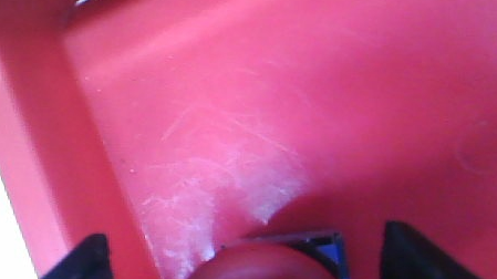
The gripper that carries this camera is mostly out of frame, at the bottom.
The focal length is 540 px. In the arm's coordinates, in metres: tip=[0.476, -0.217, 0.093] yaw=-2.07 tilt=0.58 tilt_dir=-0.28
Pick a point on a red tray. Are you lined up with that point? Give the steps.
Red tray: at (359, 57)
Where the gripper would land: (255, 270)
Offset right in the image: about 0.029 m
Offset up in the image: about 0.067 m
Image right, in the arm's axes = (cos(yaw), sin(yaw)) = (cos(-2.07), sin(-2.07)) = (-0.479, -0.878)
Image up, in the arm's axes = (-sin(yaw), cos(yaw)) = (0.878, -0.479)
Move = offset right * image right + offset up * image up = 0.029 * (-0.479, -0.878) + 0.067 * (0.878, -0.479) = (0.045, -0.058) m
Goal = tip + move = (0.476, -0.217) + (0.045, -0.058) = (0.521, -0.275) m
Length of the move = sqrt(0.045^2 + (-0.058)^2) = 0.073 m
Lined up (within 0.02 m)? 0.073 >= 0.02, so no
